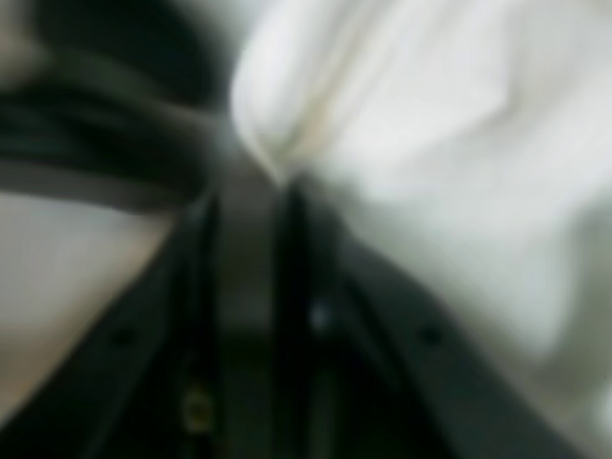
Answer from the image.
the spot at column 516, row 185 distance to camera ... 135 millimetres
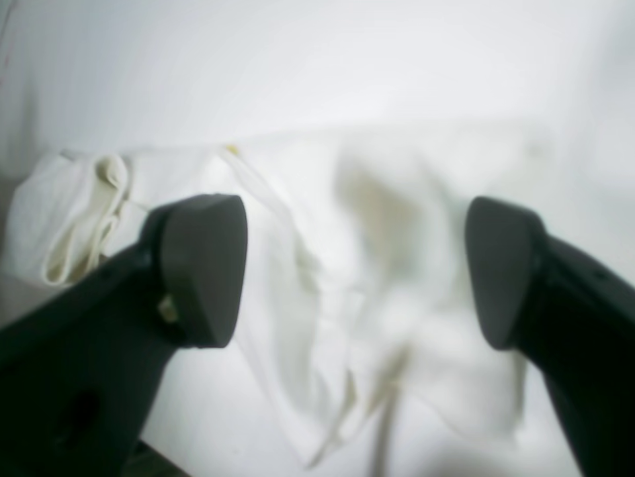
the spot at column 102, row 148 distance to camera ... 386 millimetres
